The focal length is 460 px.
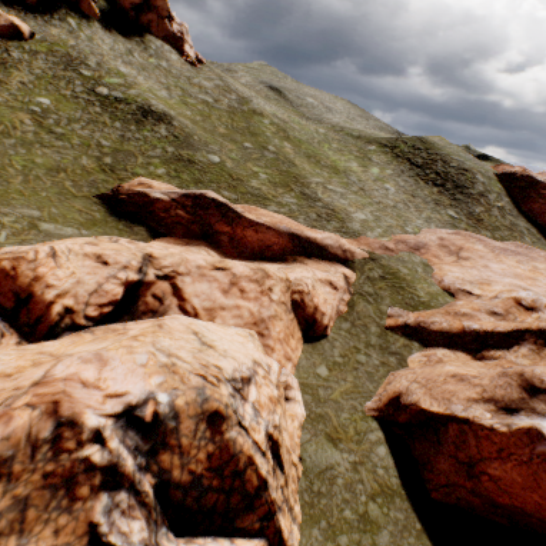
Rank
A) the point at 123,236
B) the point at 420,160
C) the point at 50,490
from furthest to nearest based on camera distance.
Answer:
the point at 420,160 > the point at 123,236 > the point at 50,490

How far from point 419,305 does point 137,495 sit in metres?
22.6

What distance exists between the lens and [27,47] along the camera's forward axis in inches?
1647

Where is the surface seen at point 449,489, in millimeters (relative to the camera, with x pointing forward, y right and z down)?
(20703, 7677, 9111)

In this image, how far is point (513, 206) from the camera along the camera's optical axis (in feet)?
184

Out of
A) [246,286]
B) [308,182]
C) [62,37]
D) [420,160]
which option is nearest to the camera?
[246,286]

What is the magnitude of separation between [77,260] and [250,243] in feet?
37.4

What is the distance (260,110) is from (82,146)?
82.6 feet

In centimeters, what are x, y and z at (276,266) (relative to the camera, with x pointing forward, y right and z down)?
(2971, 33, -58)

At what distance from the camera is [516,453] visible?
18.1 meters

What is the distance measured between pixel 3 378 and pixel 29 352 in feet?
6.02

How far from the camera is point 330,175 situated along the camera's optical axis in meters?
46.3

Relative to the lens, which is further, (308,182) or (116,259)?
(308,182)

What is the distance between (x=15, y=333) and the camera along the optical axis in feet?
64.5

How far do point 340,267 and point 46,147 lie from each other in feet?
75.8

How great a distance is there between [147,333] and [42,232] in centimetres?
1338

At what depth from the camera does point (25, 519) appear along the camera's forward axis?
39.2ft

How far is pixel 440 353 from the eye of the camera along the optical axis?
27.5 metres

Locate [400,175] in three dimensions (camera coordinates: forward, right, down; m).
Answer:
(53.37, 15.64, -12.02)

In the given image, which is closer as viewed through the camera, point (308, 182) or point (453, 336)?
point (453, 336)

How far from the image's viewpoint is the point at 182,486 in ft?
46.6

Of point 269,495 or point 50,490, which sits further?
point 269,495

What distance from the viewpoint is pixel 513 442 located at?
18.3 metres
